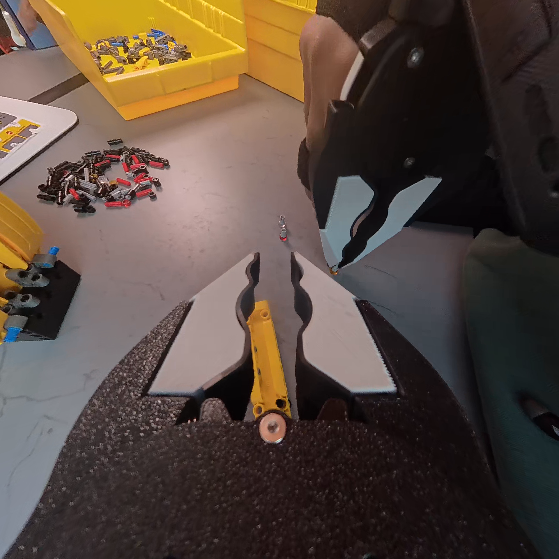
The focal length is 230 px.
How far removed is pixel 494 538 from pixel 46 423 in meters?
0.224

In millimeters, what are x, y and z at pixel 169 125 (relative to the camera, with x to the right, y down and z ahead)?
(-153, -214, 326)

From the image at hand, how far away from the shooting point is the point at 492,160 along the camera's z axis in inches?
10.92

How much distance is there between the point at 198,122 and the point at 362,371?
39.2cm

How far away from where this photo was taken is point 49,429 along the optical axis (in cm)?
15.0

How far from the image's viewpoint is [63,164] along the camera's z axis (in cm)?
26.6

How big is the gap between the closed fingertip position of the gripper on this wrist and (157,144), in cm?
27.1

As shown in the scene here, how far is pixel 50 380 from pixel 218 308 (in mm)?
165

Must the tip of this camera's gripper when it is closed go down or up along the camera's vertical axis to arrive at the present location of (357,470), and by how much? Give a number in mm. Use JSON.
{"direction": "down", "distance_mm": 52}

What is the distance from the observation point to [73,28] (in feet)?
0.781

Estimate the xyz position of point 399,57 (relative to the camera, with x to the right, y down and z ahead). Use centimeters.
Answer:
(4.2, -7.7, 8.2)

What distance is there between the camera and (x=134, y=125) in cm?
32.0

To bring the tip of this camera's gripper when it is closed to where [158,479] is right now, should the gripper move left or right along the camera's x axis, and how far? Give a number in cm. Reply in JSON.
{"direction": "left", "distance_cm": 2.3}

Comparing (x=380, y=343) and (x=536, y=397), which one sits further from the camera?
(x=536, y=397)

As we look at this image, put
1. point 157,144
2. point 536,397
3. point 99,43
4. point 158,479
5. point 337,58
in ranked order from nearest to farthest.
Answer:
point 158,479 < point 337,58 < point 536,397 < point 157,144 < point 99,43

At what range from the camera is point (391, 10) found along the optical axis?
0.259ft

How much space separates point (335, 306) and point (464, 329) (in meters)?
0.179

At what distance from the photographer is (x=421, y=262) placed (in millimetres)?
236

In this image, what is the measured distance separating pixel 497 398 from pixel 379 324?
14.0 centimetres

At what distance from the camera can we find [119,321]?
188mm

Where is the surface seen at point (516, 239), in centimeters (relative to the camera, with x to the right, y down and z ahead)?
(20.2, -3.4, 20.0)

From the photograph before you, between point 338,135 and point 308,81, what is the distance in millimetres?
64

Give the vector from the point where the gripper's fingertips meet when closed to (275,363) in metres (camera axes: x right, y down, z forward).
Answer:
(-0.003, 0.074, 0.013)

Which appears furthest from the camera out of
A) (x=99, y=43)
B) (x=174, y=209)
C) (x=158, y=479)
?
(x=99, y=43)

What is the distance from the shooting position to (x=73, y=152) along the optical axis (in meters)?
0.285

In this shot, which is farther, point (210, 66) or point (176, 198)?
point (210, 66)
